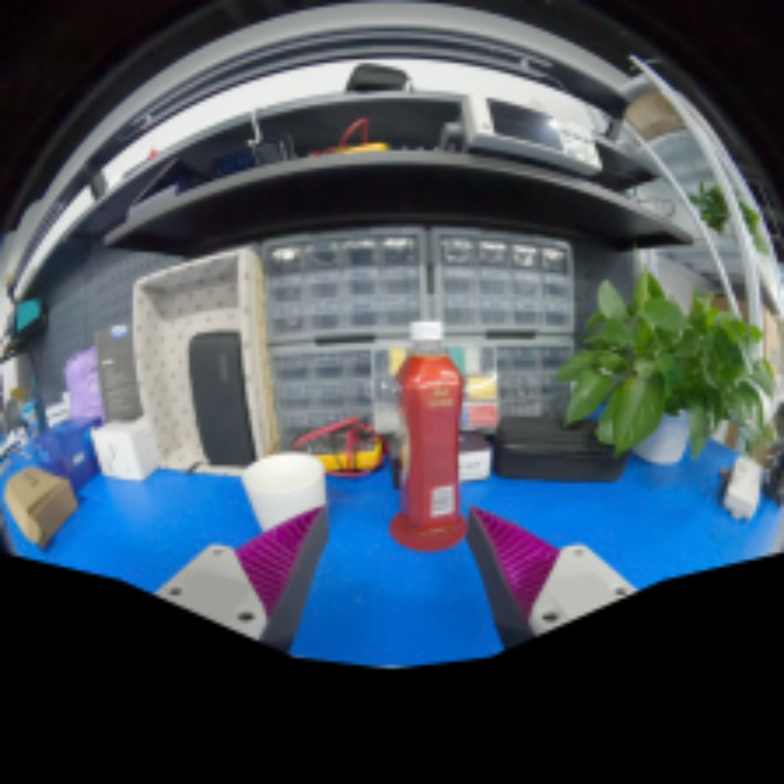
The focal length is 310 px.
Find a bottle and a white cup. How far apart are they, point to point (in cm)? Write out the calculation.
Bottle: at (428, 519), depth ≈ 30.8 cm
White cup: at (285, 495), depth ≈ 25.7 cm
Offset in the image plane ≈ 14.4 cm
Depth offset = 30.8 - 25.7 = 5.1 cm
Straight-line distance = √(offset in the image plane² + depth offset²) = √(14.4² + 5.1²) = 15.3 cm
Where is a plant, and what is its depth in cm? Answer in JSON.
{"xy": [649, 362], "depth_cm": 28.8}
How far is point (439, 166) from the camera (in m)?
0.316
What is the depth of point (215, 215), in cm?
38.9
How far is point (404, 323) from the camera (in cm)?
49.4
